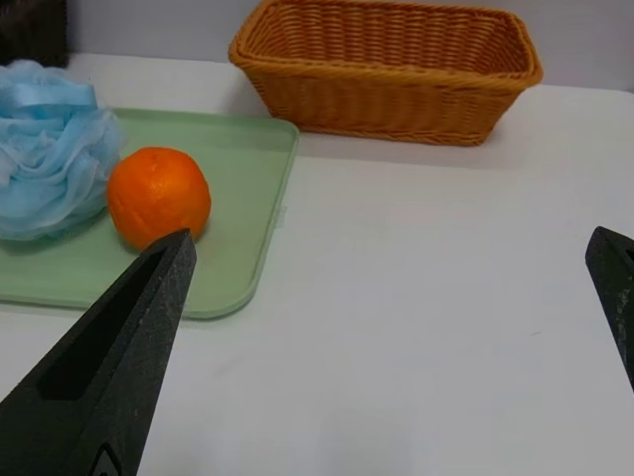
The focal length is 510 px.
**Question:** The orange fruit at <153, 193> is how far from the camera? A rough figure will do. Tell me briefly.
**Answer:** Roughly 35 cm.

